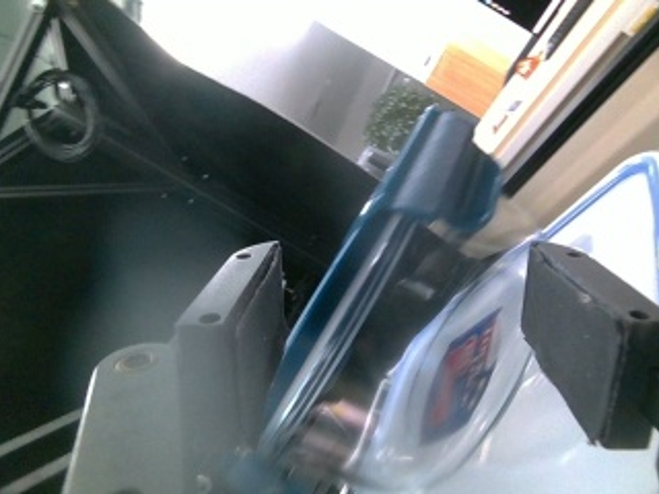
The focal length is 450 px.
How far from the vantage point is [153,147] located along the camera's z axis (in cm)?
152.0

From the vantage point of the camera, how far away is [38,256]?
52.98 inches

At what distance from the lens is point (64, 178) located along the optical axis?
1.456m

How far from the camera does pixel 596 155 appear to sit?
122.9 cm

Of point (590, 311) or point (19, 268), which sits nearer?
point (590, 311)

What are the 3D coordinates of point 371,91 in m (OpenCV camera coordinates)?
(0.375, -1.357, 3.881)

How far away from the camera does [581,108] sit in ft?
2.671

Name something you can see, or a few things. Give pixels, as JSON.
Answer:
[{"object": "lid", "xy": [414, 196]}]

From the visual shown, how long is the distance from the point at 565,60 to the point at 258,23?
114.06 inches

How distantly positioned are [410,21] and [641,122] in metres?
2.705

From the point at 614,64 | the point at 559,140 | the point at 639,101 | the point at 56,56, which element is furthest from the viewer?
the point at 56,56

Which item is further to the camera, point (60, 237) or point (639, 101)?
point (60, 237)

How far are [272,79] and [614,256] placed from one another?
3873mm

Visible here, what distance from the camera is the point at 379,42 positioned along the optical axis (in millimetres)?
3583

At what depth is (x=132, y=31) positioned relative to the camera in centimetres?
138.4

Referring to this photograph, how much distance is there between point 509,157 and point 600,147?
0.838 ft

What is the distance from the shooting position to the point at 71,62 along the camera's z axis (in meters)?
1.399

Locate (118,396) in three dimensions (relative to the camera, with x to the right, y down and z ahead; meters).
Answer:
(-0.029, 0.021, 0.064)
